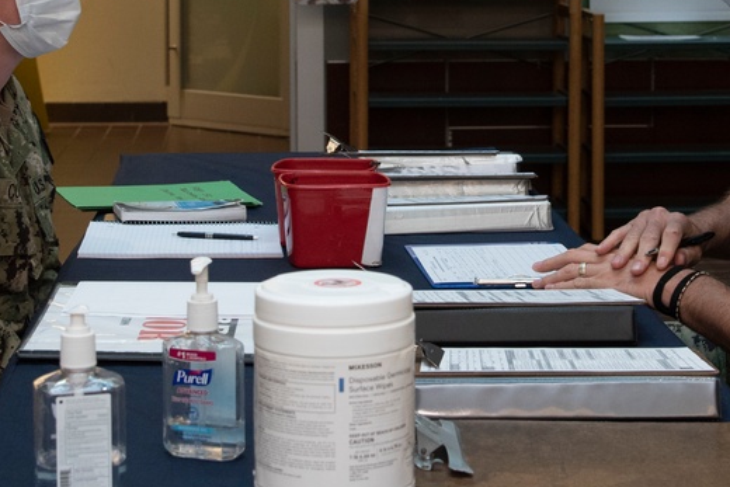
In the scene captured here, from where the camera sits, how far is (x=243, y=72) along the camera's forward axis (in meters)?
10.5

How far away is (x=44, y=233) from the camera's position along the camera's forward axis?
268cm

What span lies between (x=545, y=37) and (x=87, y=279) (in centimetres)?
524

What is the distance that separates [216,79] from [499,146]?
12.5 feet

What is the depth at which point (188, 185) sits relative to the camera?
10.7ft

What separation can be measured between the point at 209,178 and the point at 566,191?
406 centimetres

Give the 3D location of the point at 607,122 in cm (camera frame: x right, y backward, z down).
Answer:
(118, -742, -59)

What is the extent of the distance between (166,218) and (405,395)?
1629 millimetres

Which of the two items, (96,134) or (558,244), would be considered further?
(96,134)

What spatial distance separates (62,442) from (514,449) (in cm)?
47

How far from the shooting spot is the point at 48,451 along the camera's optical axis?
4.48ft

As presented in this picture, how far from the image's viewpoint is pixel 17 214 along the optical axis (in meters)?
2.42

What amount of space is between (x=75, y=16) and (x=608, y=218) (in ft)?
16.2

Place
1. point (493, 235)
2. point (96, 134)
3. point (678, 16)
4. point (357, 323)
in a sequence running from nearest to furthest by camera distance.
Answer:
point (357, 323) → point (493, 235) → point (678, 16) → point (96, 134)

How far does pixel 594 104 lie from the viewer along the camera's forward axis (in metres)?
6.93

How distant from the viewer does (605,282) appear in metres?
2.19

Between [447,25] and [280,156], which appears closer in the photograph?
[280,156]

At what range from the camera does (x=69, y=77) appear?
11.2m

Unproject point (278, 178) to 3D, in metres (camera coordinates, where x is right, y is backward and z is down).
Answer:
(-0.14, -2.55, -0.11)

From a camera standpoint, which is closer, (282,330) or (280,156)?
(282,330)

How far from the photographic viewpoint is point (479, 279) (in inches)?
90.2

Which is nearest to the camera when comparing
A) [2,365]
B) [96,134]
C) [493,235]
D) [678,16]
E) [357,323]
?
[357,323]

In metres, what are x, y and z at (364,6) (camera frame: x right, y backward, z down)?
(0.00, -6.92, -1.08)
